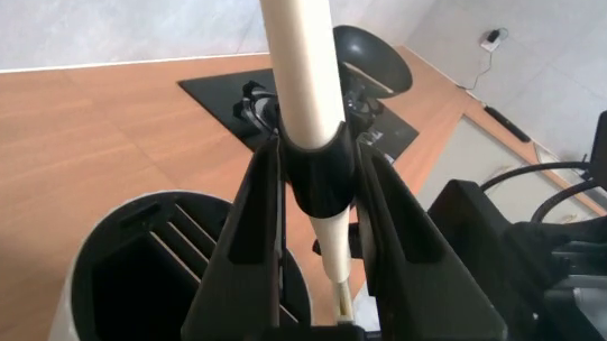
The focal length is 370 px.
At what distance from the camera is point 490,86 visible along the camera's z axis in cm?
194.9

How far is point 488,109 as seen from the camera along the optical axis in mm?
1929

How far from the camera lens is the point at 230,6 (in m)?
0.785

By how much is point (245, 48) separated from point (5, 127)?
61.7 centimetres

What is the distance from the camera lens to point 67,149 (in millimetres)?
446

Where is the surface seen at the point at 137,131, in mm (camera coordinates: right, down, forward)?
(-253, -59, 539)

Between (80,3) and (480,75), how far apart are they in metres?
1.934

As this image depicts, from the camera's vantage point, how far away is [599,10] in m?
1.643

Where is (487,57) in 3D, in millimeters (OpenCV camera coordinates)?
(957, -590, 1916)

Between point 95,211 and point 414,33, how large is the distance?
200.5cm

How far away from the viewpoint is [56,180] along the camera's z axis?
1.337 ft

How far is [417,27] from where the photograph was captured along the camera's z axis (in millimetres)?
2012

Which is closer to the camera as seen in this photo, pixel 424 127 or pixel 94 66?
pixel 94 66

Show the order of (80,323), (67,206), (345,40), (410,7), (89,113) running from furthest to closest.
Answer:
(410,7) → (345,40) → (89,113) → (67,206) → (80,323)

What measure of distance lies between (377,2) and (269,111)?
886mm

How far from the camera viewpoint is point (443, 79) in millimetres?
1968

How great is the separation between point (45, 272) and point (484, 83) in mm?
2099

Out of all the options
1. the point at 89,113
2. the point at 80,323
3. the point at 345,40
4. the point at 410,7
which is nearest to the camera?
the point at 80,323

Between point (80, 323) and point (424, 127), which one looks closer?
point (80, 323)

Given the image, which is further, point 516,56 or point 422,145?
point 516,56

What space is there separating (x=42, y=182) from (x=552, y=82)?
2.137 meters

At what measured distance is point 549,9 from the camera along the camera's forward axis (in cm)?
172.8

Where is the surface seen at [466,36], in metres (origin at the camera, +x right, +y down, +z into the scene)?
(0.850, -0.706, 1.925)
